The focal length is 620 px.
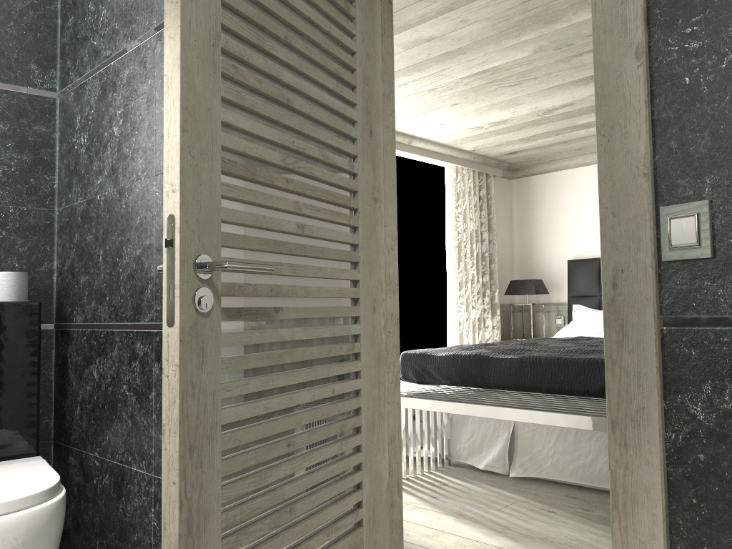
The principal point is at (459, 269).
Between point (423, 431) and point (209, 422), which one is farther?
point (423, 431)

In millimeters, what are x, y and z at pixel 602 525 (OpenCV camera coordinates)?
(715, 1286, 3137)

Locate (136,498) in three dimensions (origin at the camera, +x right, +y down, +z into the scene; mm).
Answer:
(-1217, 862, 2352)

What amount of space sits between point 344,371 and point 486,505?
5.73 feet

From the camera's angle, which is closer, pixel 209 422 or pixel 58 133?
pixel 209 422

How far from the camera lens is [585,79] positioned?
4668 millimetres

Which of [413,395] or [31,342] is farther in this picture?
[413,395]

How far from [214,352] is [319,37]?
3.70 feet

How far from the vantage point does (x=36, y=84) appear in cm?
300

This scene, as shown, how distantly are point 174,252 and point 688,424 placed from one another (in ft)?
4.14

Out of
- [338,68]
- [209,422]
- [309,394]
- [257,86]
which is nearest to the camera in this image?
[209,422]

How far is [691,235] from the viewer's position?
1404 millimetres

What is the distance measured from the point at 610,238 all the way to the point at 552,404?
207 cm

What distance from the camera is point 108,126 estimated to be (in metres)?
2.64

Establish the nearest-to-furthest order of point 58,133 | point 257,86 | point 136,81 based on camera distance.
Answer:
point 257,86
point 136,81
point 58,133

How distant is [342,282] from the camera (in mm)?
2215

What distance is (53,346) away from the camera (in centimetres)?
298

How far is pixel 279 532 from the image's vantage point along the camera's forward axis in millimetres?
1820

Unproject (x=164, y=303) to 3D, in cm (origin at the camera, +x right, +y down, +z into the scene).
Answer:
(-70, 8, 149)

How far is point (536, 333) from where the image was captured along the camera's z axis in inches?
295

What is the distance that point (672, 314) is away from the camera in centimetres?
145

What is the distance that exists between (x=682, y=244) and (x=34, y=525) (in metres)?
2.16

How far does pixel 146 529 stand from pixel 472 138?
470 centimetres
